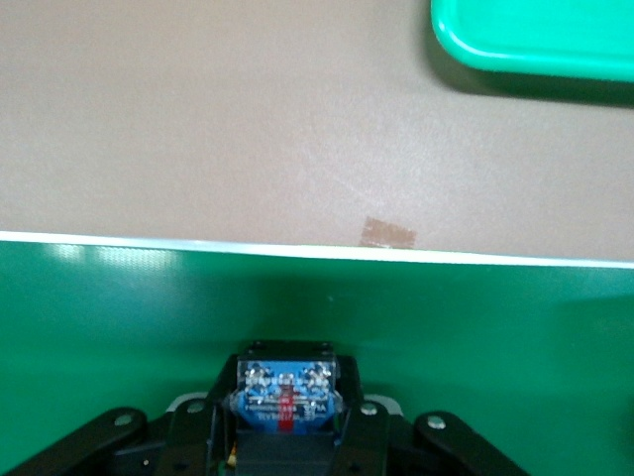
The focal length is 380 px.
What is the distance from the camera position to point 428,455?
102 mm

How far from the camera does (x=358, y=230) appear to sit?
0.216 metres

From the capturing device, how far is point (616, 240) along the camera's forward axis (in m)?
0.208

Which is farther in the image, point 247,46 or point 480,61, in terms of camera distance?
point 247,46

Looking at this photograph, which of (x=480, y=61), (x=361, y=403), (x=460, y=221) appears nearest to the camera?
(x=361, y=403)

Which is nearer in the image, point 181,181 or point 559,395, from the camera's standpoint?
point 559,395

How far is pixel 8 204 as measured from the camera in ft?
0.742

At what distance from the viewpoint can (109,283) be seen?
0.500ft

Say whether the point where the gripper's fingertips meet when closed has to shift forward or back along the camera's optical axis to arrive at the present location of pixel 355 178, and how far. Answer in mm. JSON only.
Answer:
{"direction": "forward", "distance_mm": 52}

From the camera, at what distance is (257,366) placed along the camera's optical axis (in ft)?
0.417

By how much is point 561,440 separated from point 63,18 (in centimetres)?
32.8

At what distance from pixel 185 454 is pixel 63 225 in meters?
0.190

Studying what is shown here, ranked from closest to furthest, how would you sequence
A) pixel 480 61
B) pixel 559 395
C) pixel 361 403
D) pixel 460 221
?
pixel 361 403, pixel 559 395, pixel 480 61, pixel 460 221

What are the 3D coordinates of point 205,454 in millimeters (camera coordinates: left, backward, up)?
(27, -90, -51)

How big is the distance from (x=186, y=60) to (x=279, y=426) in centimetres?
20.1

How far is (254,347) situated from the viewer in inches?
5.54

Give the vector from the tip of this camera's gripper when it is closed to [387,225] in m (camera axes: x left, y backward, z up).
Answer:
(-0.049, -0.051, 0.068)

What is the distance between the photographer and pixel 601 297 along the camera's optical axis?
14.3 cm

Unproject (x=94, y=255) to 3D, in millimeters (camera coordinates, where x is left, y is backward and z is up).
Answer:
(90, -152, -6)

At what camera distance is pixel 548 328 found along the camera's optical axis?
144 mm

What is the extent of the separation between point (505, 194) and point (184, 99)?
7.46 inches

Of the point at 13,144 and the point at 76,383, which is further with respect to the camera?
the point at 13,144

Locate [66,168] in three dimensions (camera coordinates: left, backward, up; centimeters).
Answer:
(14.9, -22.4, 4.2)

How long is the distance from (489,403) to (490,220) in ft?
0.337

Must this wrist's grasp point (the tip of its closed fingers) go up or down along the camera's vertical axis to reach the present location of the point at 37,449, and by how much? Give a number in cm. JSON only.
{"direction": "down", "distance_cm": 2.6}

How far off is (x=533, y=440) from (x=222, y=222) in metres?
0.179

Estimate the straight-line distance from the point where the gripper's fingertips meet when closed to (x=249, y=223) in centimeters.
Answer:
9.3
